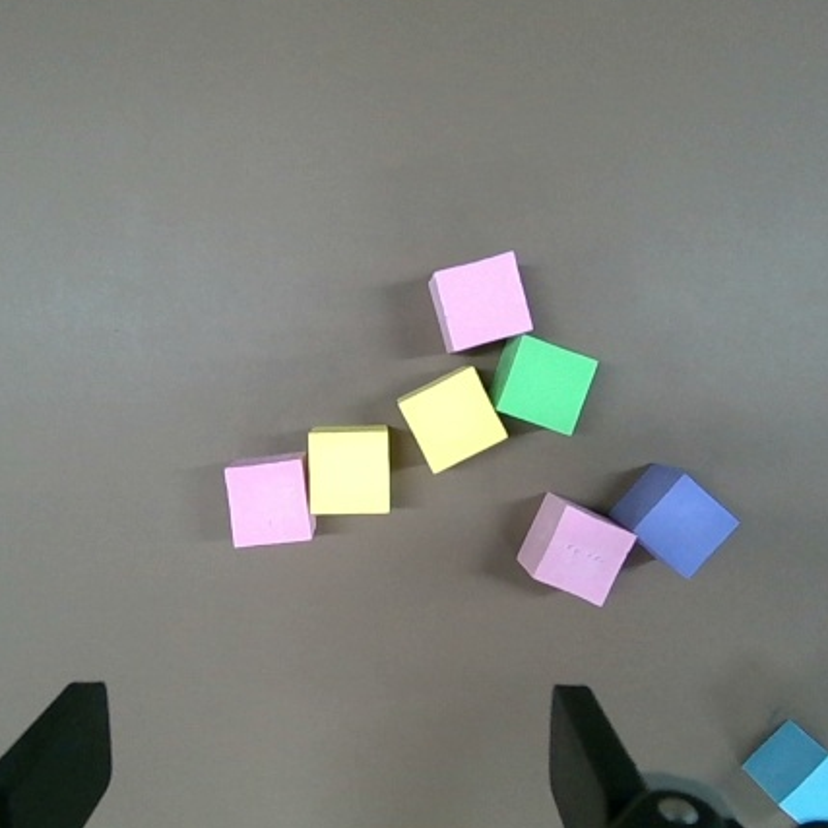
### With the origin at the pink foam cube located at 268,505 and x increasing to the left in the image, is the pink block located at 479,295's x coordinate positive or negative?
Negative

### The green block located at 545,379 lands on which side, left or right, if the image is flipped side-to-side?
Left

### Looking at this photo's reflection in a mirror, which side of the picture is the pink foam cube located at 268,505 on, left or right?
Right

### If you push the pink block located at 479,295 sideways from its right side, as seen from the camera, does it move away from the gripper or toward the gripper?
Toward the gripper

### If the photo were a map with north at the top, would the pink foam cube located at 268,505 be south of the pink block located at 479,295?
Yes

